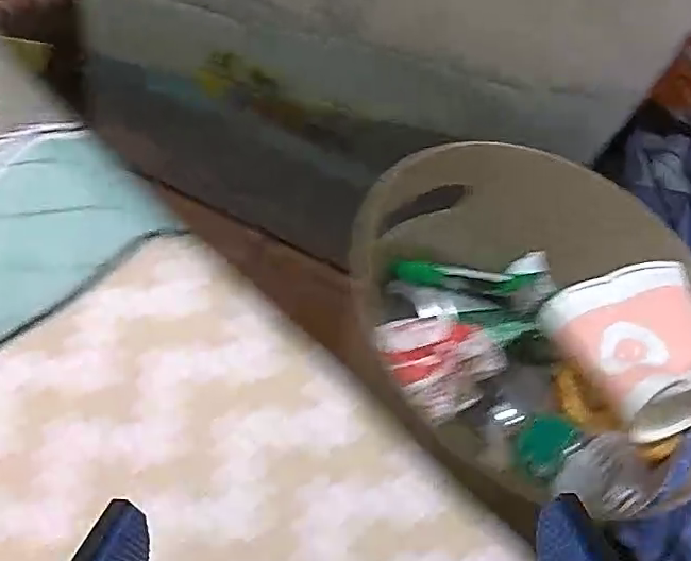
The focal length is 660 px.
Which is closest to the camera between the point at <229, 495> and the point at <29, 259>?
The point at <229, 495>
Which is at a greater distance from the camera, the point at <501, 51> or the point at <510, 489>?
The point at <501, 51>
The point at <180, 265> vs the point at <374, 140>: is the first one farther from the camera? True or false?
False
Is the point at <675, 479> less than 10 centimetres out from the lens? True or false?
False
